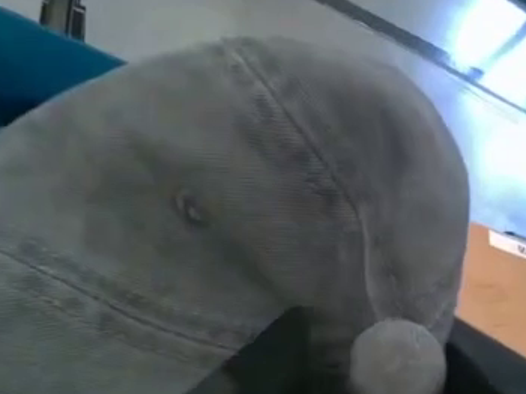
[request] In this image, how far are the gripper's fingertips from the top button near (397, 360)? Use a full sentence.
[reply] The Euclidean distance from the gripper fingertips to the top button near (397, 360) is 2.8cm.
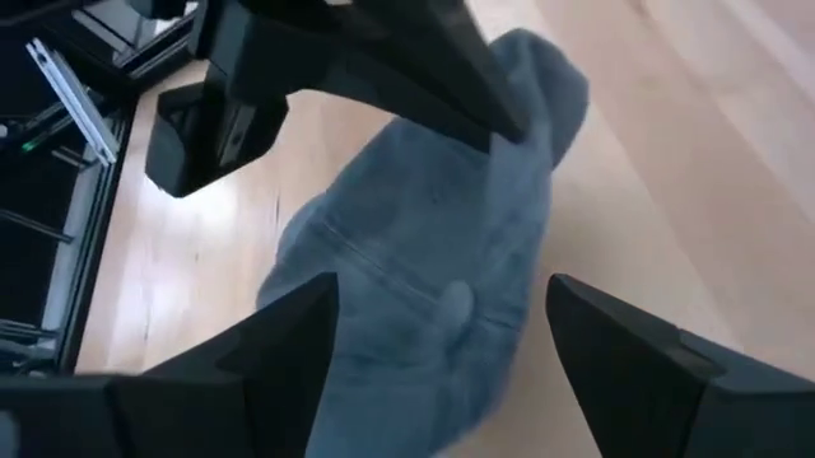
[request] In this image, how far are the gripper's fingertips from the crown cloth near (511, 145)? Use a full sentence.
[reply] The Euclidean distance from the gripper fingertips to the crown cloth near (511, 145) is 5.1cm.
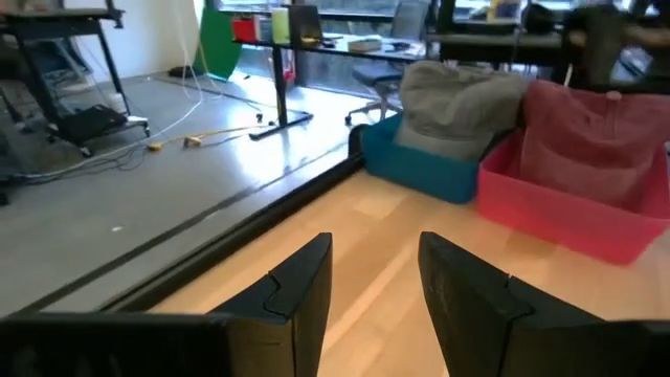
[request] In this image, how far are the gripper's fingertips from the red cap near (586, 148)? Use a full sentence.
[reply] The Euclidean distance from the gripper fingertips to the red cap near (586, 148) is 43.4cm.
